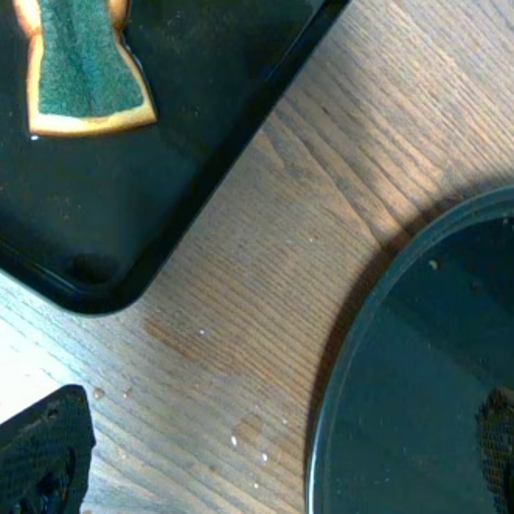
what sideways move puts the gripper in line with the rectangular black tray seen at [72, 210]?
10.3 cm left or so.
What distance along the pointing axis separates the jaws from the rectangular black tray seen at [72, 210]?
Something like 15.4 cm.
